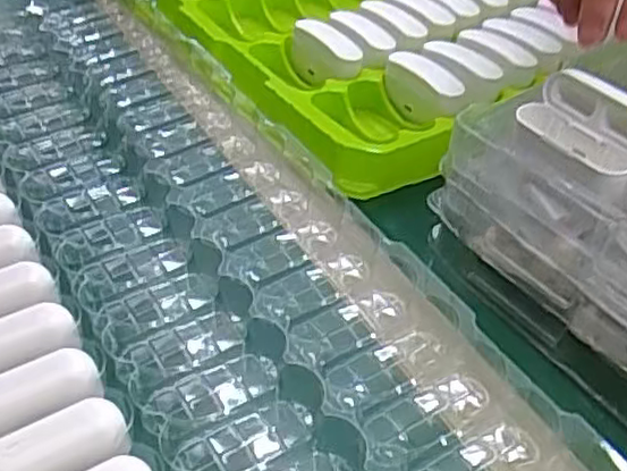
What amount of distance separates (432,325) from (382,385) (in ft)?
0.138

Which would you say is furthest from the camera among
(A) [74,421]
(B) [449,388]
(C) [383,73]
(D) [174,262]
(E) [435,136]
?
(C) [383,73]

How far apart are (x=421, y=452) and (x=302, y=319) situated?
0.290 ft

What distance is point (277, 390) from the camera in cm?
35.3

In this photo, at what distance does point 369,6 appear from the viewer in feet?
1.879

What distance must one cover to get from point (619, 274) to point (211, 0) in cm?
38.2

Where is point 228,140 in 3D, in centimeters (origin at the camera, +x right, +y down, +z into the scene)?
(-5.4, -6.1, 48.0)

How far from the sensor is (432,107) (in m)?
0.499

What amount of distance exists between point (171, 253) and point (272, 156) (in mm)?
96

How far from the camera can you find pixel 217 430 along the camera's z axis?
0.337m

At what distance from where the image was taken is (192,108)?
19.97 inches

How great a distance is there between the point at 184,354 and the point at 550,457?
0.567ft

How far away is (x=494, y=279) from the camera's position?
413mm

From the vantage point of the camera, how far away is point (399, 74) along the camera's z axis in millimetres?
521

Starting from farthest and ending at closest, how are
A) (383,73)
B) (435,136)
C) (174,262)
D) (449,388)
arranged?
(383,73) > (435,136) > (174,262) > (449,388)

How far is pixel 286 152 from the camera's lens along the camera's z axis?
1.503 feet

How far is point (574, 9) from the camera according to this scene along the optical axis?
0.400m

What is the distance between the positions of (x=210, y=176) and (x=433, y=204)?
135mm

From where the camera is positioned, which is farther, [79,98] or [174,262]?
[79,98]

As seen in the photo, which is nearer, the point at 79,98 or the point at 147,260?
the point at 147,260

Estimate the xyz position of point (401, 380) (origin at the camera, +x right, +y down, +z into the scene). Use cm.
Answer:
(4.2, 6.8, 35.9)

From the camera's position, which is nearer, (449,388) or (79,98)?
(449,388)

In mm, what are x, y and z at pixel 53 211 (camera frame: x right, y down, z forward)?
(-148, -14, 425)
